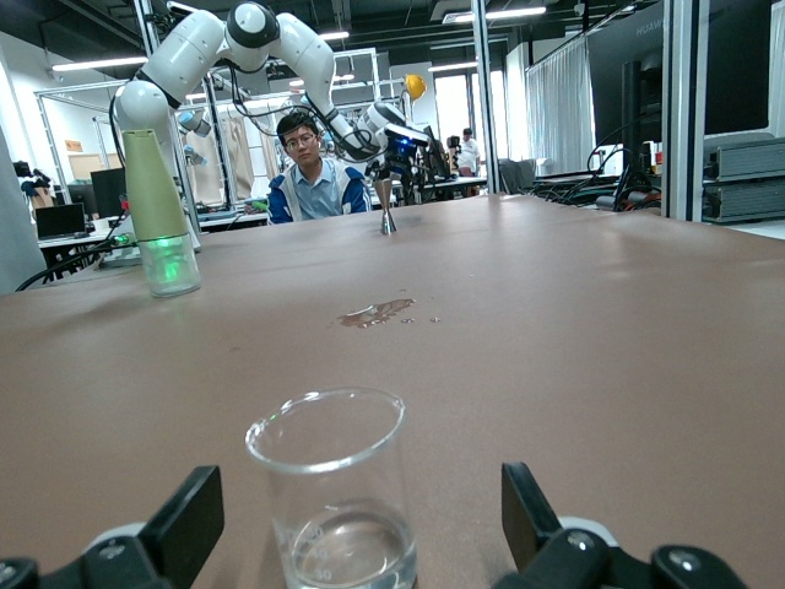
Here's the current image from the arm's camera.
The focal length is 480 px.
<question>whats the distance gripper tips -> the spill at pixel 377,313
Give it in inches. Don't use digits.</question>
<answer>Twelve inches</answer>
